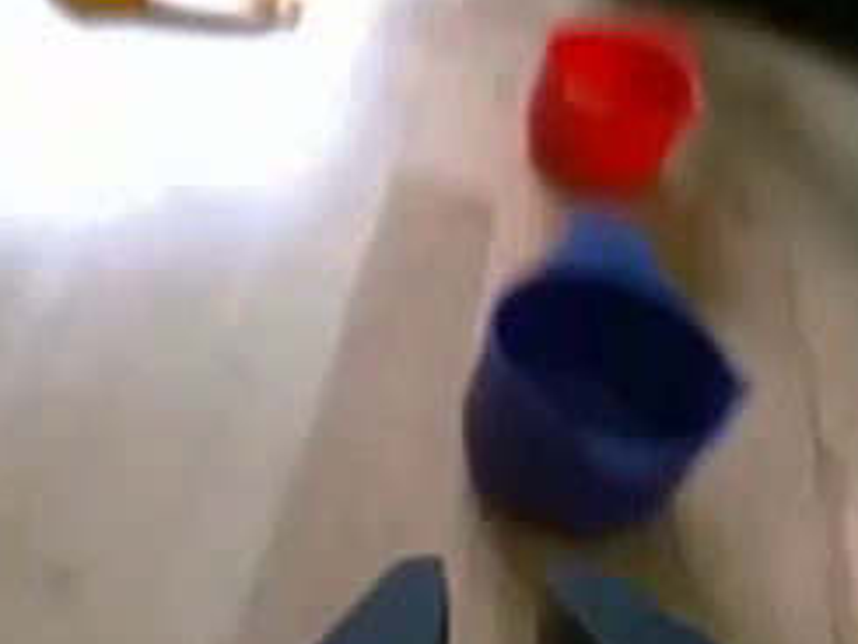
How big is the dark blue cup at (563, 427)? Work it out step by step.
Real size ≈ 9.5 cm
Edge pixels: (502, 508), (672, 285)
Size in the image = √((672 - 502)² + (508 - 285)²) = 280 px
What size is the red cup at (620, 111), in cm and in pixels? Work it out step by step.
Real size ≈ 7.5 cm
Edge pixels: (530, 106), (691, 115)
Size in the image = √((691 - 530)² + (115 - 106)²) = 161 px
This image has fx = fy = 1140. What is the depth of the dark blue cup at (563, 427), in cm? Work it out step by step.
Depth = focal length · real size / size in the image = 1140 · 9.5 / 280 = 38.7 cm
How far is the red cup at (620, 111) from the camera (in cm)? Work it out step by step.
Depth = focal length · real size / size in the image = 1140 · 7.5 / 161 = 53.1 cm
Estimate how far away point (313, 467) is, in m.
0.371
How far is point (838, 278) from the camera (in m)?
0.525
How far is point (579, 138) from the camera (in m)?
0.508
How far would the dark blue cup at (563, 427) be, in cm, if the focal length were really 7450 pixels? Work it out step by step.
Depth = focal length · real size / size in the image = 7450 · 9.5 / 280 = 252.8 cm
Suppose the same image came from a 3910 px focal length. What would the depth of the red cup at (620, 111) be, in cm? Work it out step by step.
Depth = focal length · real size / size in the image = 3910 · 7.5 / 161 = 182.1 cm
